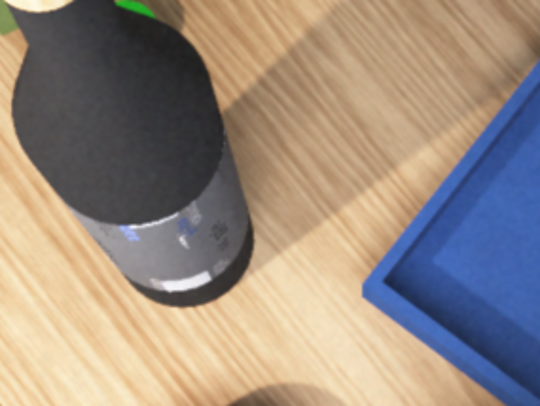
- What distance separates the surface at x=80, y=80 from the camera, in meters? Number only.
= 0.363
- In three-dimensional space, how far apart are the surface at x=50, y=74 and the bottle at x=114, y=107, in meters? Number only.
= 0.023
- The surface at x=355, y=69 is how far from the surface at x=198, y=8, in meters? Number only.
= 0.098
- At what distance from the camera does the surface at x=355, y=69 appear, in meters? Number only.
= 0.620
